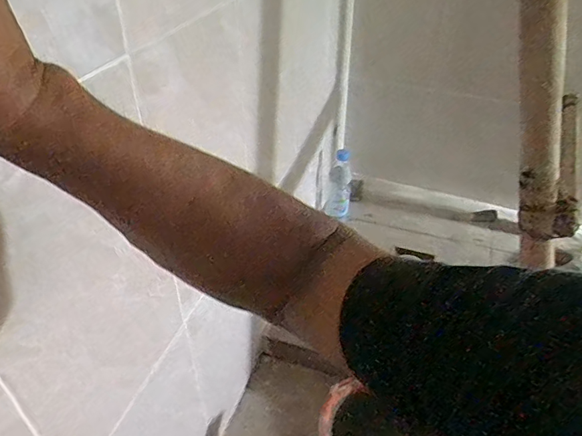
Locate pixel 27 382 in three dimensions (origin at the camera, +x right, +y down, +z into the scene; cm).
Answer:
(-23.7, 14.8, 42.7)

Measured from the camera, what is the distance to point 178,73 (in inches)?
21.80

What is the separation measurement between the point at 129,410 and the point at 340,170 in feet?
2.864

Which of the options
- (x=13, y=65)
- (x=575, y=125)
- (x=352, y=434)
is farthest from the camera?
(x=575, y=125)

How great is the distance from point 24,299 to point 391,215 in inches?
46.30

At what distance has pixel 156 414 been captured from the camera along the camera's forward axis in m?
0.683

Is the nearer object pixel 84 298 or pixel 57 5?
pixel 57 5

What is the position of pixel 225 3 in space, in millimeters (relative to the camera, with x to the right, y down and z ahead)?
(-84, -275, 611)

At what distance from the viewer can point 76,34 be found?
403mm

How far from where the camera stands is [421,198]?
149.4cm

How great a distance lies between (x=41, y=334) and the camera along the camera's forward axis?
1.420ft

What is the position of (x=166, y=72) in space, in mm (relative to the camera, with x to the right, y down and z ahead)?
(-140, -163, 533)

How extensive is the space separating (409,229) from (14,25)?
128.4 cm

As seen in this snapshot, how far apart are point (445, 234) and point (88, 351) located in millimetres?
1138

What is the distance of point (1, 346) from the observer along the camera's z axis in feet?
1.290

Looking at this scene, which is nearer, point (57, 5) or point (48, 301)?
point (57, 5)

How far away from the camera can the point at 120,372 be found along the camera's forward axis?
573mm

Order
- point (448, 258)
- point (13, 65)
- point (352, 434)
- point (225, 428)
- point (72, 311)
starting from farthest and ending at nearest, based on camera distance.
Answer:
point (448, 258), point (225, 428), point (352, 434), point (72, 311), point (13, 65)

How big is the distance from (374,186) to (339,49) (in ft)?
1.480

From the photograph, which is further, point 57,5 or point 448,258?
point 448,258

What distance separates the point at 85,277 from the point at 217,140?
30.8cm

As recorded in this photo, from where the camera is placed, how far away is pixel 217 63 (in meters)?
0.637

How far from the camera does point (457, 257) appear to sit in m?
1.443
